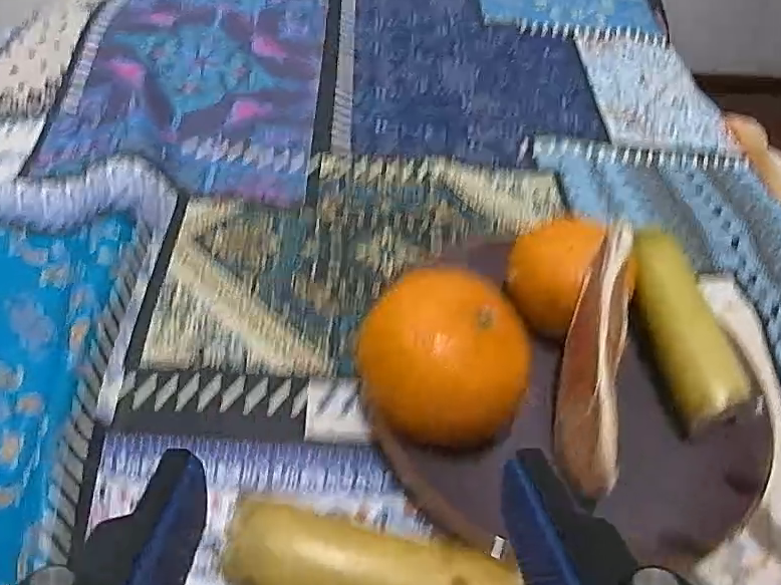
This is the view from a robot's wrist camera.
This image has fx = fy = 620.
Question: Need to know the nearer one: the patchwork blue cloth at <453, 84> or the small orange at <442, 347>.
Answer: the small orange

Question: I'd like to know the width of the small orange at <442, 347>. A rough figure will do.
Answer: about 7 centimeters

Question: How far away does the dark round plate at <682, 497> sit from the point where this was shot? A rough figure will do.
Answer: about 23 centimeters

